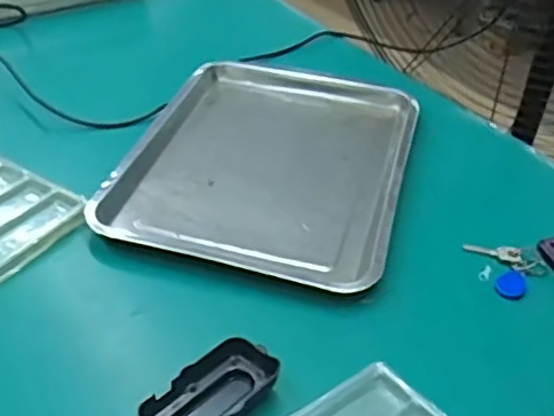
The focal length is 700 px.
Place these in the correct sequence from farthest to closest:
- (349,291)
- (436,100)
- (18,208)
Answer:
1. (436,100)
2. (18,208)
3. (349,291)

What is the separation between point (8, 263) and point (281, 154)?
32.9cm

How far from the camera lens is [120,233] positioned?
65.9cm

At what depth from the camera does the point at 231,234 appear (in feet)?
2.260

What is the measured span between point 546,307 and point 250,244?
0.910 feet

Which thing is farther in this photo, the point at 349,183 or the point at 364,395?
the point at 349,183

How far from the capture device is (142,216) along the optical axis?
0.687 meters

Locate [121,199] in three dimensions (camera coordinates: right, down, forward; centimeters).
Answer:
(-15.5, -0.8, 69.3)

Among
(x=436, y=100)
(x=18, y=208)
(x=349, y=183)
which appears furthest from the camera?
(x=436, y=100)

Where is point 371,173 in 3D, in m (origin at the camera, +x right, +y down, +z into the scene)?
(0.102, -0.037, 0.755)

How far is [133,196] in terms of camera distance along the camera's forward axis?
70.7cm

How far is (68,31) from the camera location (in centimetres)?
104.6

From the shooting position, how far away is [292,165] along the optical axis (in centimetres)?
79.0

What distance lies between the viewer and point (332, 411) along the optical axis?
1.702ft

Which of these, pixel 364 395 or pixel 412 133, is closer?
pixel 364 395

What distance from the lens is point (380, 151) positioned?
31.11 inches

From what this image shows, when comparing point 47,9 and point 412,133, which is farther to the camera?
point 47,9

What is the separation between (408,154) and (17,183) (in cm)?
41.1

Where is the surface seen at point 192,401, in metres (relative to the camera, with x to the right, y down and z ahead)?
(-0.062, 0.143, 0.511)

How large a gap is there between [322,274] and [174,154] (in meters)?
0.237

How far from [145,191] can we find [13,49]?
40.1 cm

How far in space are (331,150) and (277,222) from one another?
0.154 meters

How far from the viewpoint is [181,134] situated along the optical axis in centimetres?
81.0
